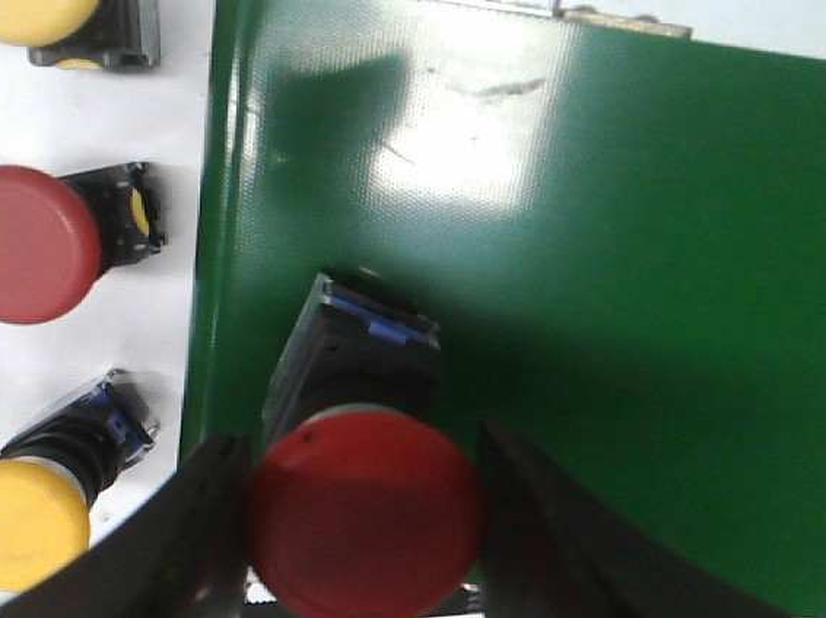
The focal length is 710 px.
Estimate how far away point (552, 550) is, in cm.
8.8
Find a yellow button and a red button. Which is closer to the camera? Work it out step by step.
Yellow button: pixel (16, 521), depth ≈ 19.1 cm
Red button: pixel (367, 502), depth ≈ 11.1 cm
Depths: 11.1 < 19.1
Closer: red button
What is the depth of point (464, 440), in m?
0.19
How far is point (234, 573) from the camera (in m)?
0.11
